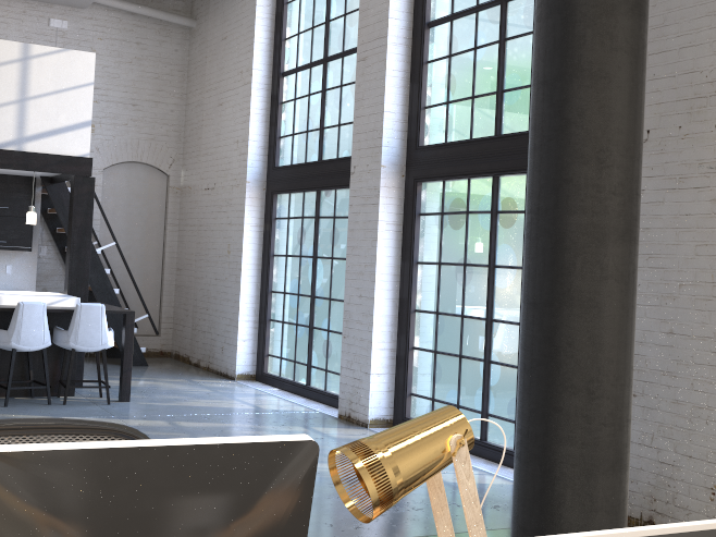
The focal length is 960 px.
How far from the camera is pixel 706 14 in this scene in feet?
18.3

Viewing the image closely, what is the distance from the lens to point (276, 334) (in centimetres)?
1107

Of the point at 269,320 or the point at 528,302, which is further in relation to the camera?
the point at 269,320

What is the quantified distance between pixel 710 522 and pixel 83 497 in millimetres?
739

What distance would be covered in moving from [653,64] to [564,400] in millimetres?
2467

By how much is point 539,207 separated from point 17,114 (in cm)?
662

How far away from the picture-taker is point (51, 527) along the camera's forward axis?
1.21 metres

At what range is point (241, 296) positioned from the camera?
11240 millimetres

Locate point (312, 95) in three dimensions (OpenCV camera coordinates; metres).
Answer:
(-0.50, -1.91, 10.54)

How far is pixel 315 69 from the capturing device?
10.5 metres

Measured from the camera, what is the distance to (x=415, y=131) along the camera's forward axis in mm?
8633

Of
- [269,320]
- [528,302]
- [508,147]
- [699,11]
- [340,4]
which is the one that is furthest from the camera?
[269,320]

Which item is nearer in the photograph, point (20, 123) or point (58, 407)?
point (58, 407)

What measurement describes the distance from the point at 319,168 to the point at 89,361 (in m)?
4.30

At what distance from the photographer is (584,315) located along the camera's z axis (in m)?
4.48

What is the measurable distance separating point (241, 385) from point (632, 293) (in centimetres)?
694

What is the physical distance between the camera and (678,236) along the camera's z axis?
225 inches

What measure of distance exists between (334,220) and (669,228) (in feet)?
15.4

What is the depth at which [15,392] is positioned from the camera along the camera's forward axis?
9032mm

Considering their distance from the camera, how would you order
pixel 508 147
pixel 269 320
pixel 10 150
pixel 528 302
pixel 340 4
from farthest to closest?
1. pixel 269 320
2. pixel 340 4
3. pixel 10 150
4. pixel 508 147
5. pixel 528 302

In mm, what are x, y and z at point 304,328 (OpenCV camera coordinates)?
(-587, 647, 10480)

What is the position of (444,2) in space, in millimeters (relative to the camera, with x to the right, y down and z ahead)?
(755, -2322, 8419)

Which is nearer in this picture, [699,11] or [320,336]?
[699,11]
